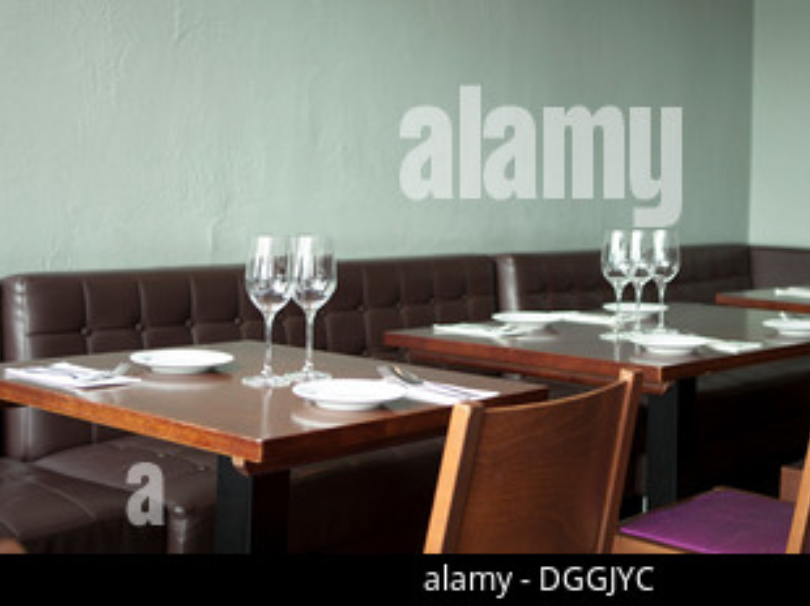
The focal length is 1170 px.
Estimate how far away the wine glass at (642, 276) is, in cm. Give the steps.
Opposite edges: (639, 229), (639, 313)
True span ≈ 20.0 cm
Span in pixels = 313 - 229 = 84 px
Distance from the camera = focal length · true span / span in pixels = 1170 · 20.0 / 84 = 278.6 cm
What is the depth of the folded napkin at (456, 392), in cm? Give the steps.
Opposite edges: (404, 386), (494, 397)
True span ≈ 15.3 cm
Span in pixels = √((494 - 404)² + (397 - 386)²) = 91 px
Distance from the camera = focal length · true span / span in pixels = 1170 · 15.3 / 91 = 196.7 cm
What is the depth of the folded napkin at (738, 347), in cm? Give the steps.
Opposite edges: (707, 345), (761, 348)
True span ≈ 12.1 cm
Span in pixels = √((761 - 707)² + (348 - 345)²) = 54 px
Distance from the camera = focal length · true span / span in pixels = 1170 · 12.1 / 54 = 262.2 cm
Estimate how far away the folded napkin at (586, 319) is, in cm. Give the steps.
Opposite edges: (564, 316), (614, 322)
True span ≈ 13.0 cm
Span in pixels = √((614 - 564)² + (322 - 316)²) = 50 px
Distance from the camera = focal length · true span / span in pixels = 1170 · 13.0 / 50 = 304.2 cm
